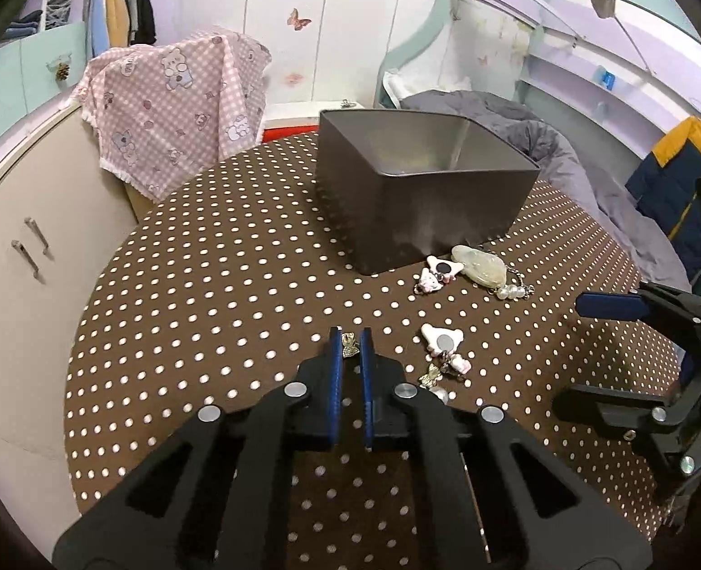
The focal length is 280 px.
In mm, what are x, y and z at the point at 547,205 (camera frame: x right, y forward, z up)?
(233, 261, 90)

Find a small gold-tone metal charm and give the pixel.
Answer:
(348, 345)

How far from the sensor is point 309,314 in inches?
5.63

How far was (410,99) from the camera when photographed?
1136 millimetres

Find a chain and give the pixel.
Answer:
[512, 291]

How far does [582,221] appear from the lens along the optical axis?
26.1 centimetres

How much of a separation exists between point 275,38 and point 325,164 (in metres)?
1.415

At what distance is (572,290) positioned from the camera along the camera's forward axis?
0.179 meters

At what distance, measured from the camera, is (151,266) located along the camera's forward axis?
146 mm

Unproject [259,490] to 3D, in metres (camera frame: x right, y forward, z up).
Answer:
(-0.019, 0.045, -0.044)

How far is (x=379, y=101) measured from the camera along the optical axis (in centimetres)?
134.0

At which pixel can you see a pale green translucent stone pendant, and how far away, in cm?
(481, 267), 16.8 cm

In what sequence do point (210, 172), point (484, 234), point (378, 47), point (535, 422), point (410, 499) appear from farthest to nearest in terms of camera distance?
point (378, 47)
point (210, 172)
point (484, 234)
point (535, 422)
point (410, 499)

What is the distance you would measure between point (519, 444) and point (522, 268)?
167mm

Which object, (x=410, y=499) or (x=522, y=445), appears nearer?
(x=522, y=445)

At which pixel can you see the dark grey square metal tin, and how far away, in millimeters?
(416, 214), 138 millimeters

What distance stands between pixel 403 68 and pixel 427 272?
5.370ft

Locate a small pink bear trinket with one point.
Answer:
(454,365)

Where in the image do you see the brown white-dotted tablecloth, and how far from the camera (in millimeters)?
(213, 303), 138 millimeters

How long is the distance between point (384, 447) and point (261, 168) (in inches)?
9.14

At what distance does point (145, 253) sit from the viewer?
151mm

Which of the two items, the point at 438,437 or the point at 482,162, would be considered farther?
the point at 482,162

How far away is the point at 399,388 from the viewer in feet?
0.263
